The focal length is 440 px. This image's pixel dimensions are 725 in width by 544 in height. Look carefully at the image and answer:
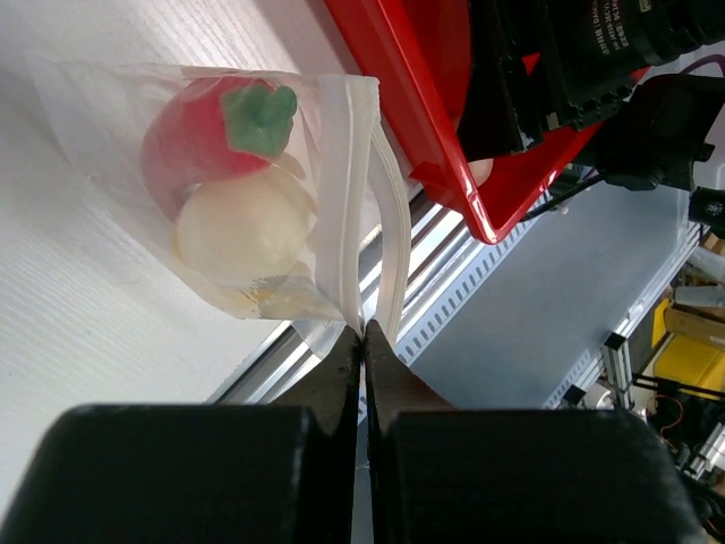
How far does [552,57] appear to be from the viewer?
24.5 cm

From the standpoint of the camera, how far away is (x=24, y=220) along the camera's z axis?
0.226m

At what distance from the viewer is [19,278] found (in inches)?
9.19

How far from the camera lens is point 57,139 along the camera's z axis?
22.2 centimetres

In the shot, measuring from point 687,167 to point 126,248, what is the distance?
0.410 m

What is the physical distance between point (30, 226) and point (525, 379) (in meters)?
0.594

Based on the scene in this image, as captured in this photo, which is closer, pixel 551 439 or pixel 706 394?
pixel 551 439

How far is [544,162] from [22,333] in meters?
0.365

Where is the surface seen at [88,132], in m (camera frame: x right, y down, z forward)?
(-0.142, -0.070, 0.225)

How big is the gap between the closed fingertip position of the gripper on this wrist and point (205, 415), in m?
0.116

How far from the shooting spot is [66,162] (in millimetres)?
228

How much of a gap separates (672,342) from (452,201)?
15.323 feet

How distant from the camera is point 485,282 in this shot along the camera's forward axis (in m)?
0.484

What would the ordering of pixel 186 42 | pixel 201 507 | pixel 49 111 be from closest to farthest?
pixel 201 507, pixel 49 111, pixel 186 42

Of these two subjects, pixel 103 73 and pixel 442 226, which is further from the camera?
pixel 442 226

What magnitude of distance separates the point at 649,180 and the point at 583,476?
41.7 cm

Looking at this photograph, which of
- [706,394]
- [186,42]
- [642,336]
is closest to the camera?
[186,42]

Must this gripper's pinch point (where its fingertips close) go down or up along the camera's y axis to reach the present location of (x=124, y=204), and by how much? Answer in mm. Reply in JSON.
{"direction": "up", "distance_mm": 52}

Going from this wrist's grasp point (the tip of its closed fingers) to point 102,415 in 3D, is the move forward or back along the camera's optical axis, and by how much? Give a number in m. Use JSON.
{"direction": "back", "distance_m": 0.115}

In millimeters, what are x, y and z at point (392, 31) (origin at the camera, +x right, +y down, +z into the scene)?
(15, -131, 244)

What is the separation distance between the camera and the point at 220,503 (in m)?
0.030

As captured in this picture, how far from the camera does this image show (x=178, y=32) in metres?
0.238

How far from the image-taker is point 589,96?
0.841ft

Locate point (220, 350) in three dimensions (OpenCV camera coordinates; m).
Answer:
(-0.106, 0.060, 0.322)

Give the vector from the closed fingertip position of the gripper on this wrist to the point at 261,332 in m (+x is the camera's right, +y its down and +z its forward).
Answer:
(-0.078, 0.031, 0.189)

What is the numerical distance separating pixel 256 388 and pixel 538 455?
346 millimetres

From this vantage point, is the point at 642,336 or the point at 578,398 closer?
the point at 578,398
